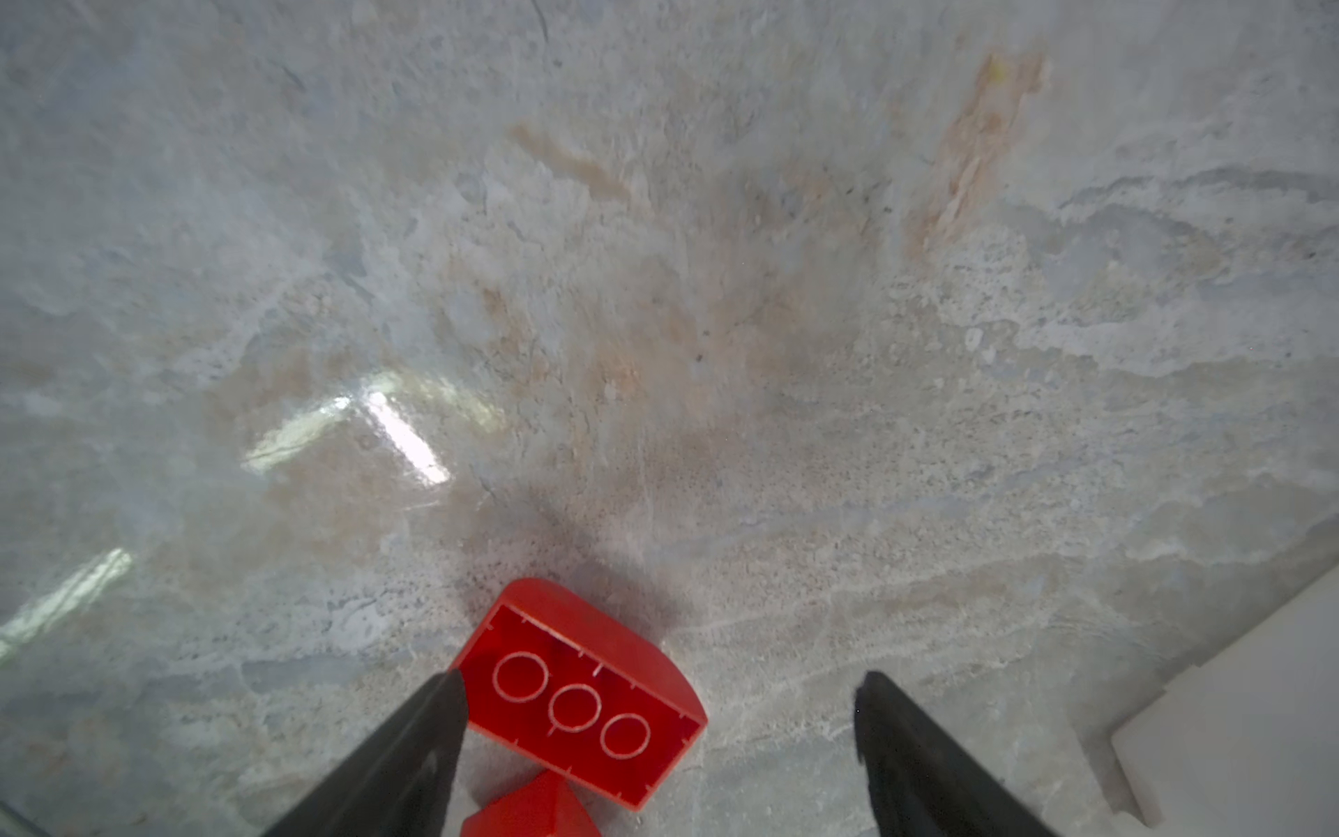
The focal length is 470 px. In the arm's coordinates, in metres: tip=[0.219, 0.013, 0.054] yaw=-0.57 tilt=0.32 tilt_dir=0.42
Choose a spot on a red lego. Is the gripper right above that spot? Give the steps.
Red lego: at (574, 690)
Spot straight below the gripper: (635, 578)
Error right in the image ≈ -0.018 m
Error up in the image ≈ -0.019 m
Image right, in the arm's axes = (cos(yaw), sin(yaw)) = (cos(-0.57), sin(-0.57)) = (0.842, -0.540)
Image up, in the arm's axes = (-sin(yaw), cos(yaw)) = (0.540, 0.842)
Move = error right × image right + error up × image up = -0.018 × (0.842, -0.540) + (-0.019) × (0.540, 0.842) = (-0.025, -0.006) m
Goal = tip + move = (0.219, 0.013) + (-0.025, -0.006) = (0.194, 0.007) m
Length of the move = √((-0.025)² + (-0.006)²) = 0.026 m
Lined up (within 0.02 m)? 0.026 ≥ 0.02, so no
